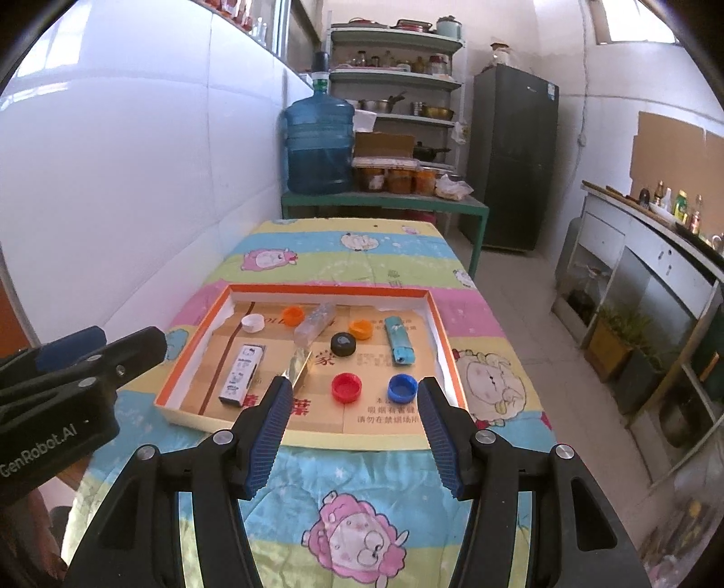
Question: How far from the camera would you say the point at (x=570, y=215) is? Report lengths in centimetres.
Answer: 157.1

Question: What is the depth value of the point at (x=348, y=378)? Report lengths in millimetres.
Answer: 281

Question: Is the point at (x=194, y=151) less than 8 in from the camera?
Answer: no

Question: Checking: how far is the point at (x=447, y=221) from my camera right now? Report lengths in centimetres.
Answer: 206.6

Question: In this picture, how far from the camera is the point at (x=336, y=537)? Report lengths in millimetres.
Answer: 160

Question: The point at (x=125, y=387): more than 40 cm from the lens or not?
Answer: no

